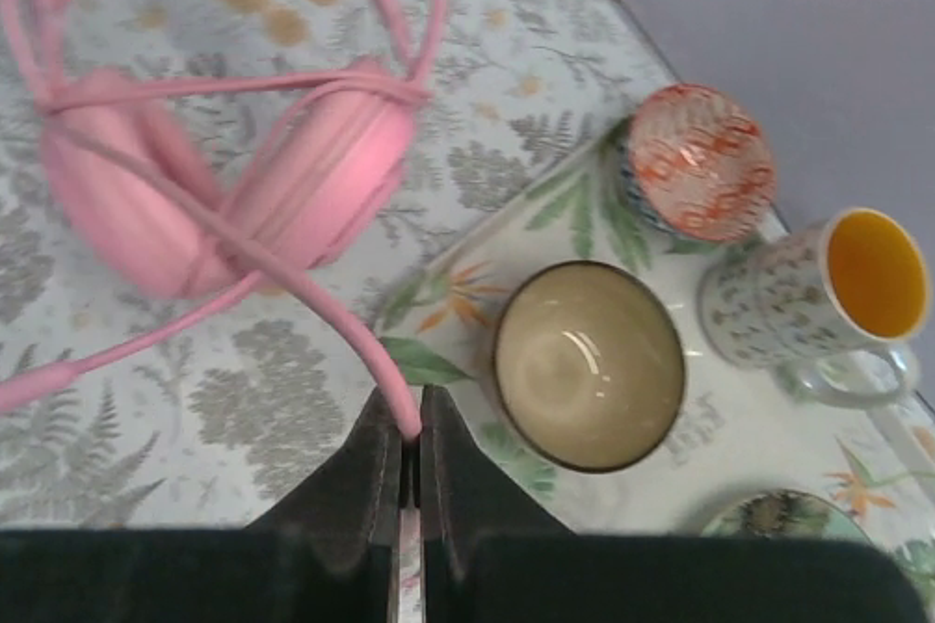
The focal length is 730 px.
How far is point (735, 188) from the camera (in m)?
0.545
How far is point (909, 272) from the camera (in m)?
0.467
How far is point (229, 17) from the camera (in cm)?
49.9
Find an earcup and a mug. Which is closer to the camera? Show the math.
Earcup: pixel (335, 170), depth ≈ 30.2 cm
Mug: pixel (863, 307), depth ≈ 48.2 cm
Depths: 30.2 < 48.2
Closer: earcup
